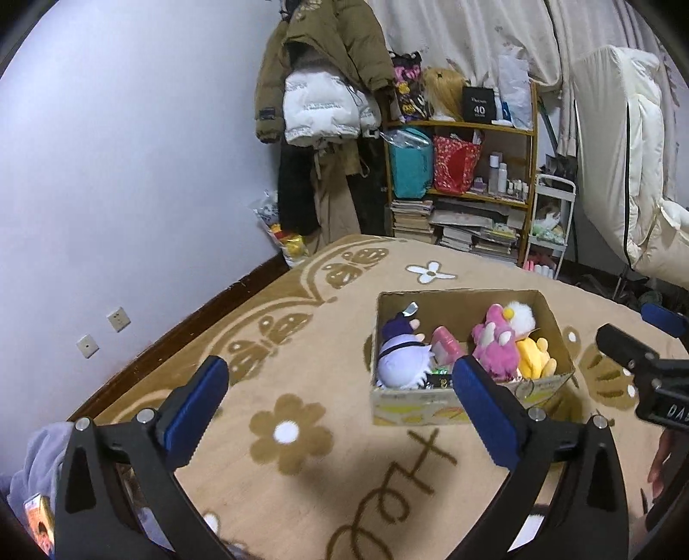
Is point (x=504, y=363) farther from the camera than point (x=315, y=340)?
No.
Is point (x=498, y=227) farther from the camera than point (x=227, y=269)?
No.
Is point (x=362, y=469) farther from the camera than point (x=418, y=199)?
No.
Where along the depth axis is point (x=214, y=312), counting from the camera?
1230 mm.
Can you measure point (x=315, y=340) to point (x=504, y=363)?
About 297 mm.
